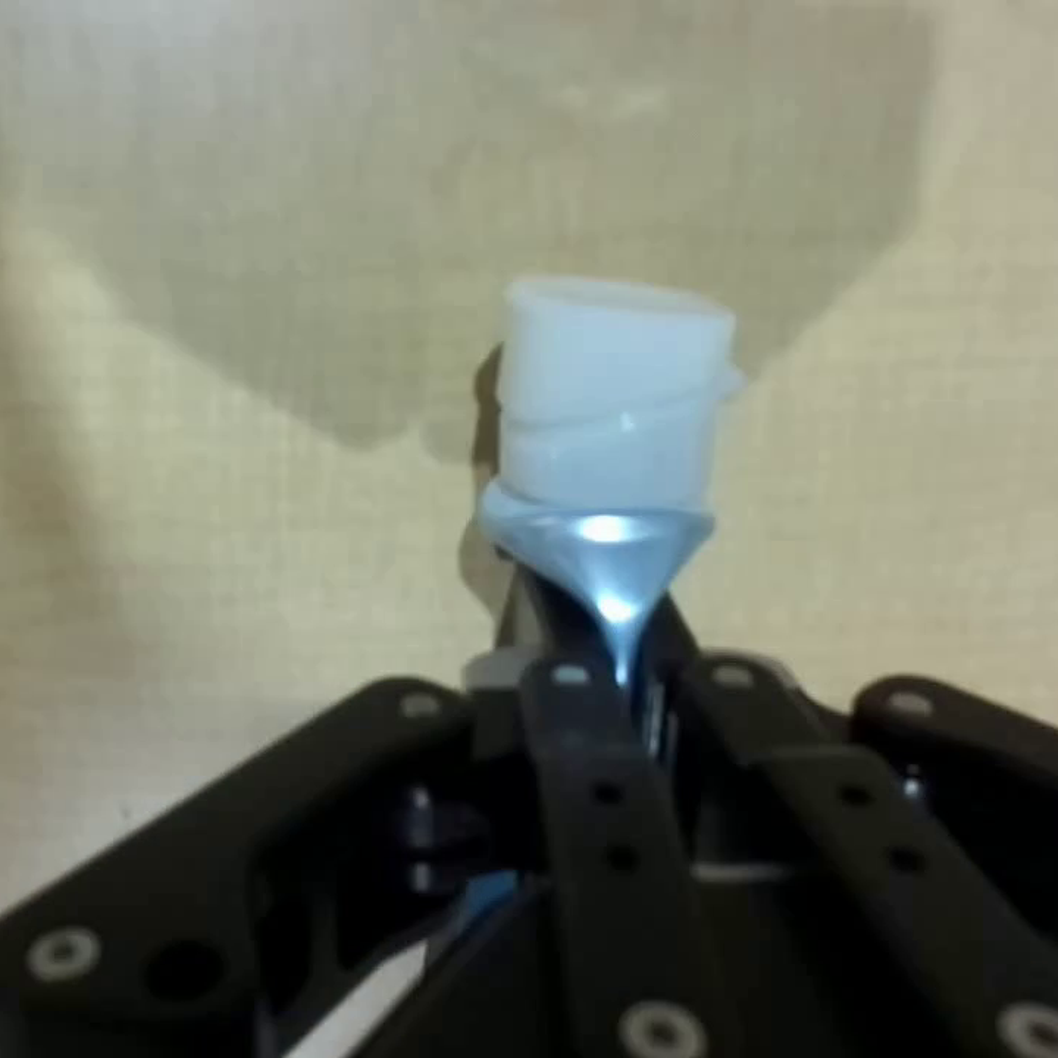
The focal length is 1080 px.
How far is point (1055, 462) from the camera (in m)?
0.201
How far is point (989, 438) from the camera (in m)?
0.199
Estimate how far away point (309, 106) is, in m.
0.169
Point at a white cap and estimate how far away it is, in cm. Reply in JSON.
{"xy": [620, 376], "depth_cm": 14.4}
